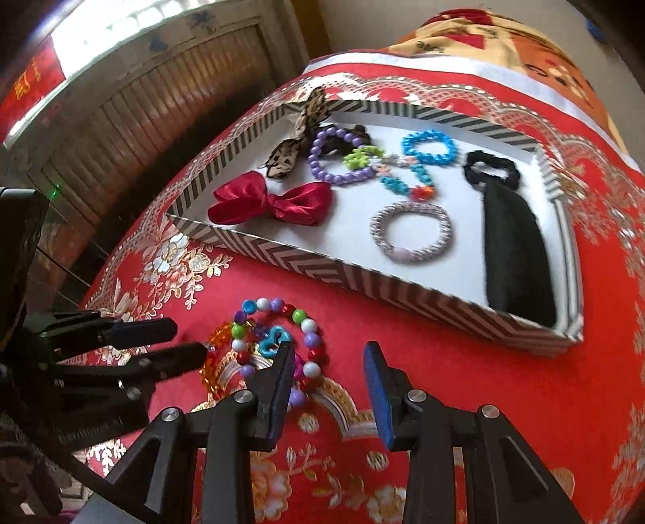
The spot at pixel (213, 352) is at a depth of 15.7 centimetres.
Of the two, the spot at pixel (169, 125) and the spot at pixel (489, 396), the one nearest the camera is the spot at pixel (489, 396).
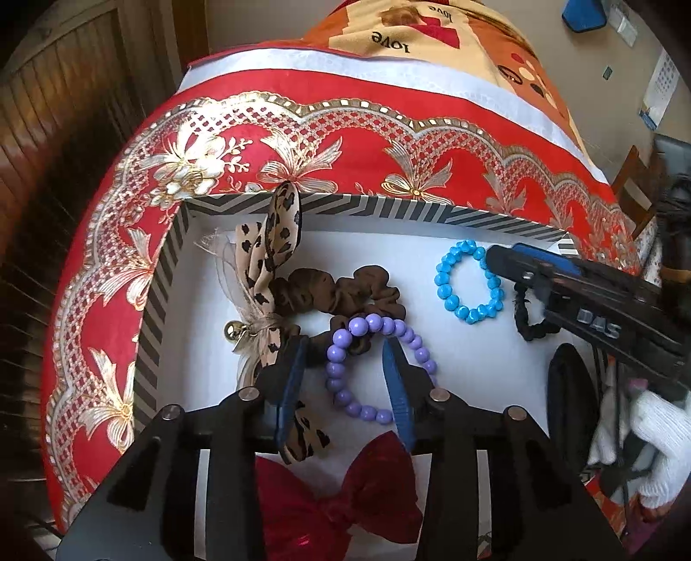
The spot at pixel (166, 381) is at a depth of 11.5 centimetres.
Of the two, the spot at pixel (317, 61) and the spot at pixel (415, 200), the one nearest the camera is the spot at pixel (415, 200).
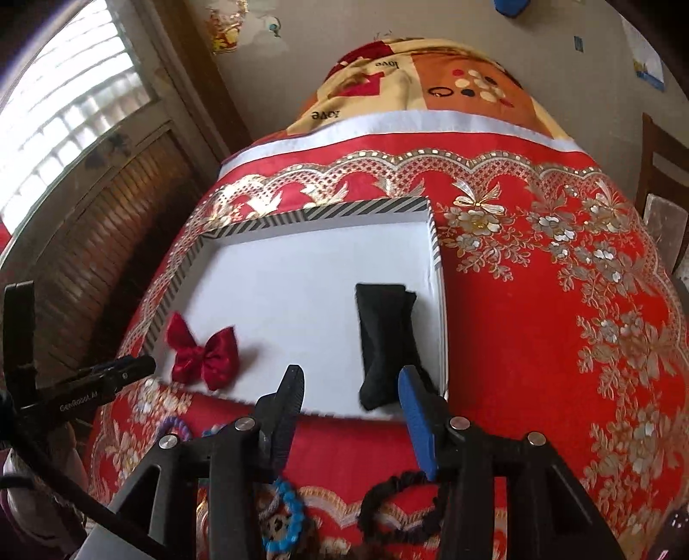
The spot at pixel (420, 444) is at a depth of 7.7 centimetres.
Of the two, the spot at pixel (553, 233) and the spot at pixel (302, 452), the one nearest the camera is the spot at pixel (302, 452).
